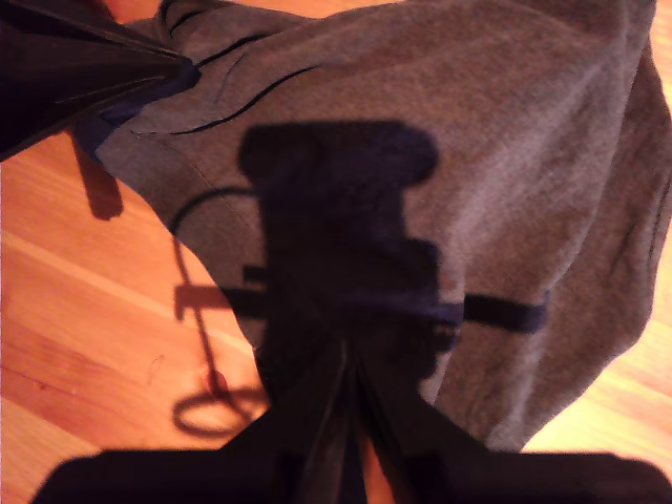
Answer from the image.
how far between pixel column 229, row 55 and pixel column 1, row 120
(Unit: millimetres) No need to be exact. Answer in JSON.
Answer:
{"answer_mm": 112}
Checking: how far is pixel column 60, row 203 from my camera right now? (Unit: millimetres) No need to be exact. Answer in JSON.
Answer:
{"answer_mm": 286}
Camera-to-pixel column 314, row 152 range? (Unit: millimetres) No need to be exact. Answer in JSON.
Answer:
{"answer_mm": 244}
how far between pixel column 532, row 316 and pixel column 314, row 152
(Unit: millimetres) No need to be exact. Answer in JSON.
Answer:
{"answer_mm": 136}
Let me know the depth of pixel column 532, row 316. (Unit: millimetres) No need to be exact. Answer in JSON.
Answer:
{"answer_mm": 236}
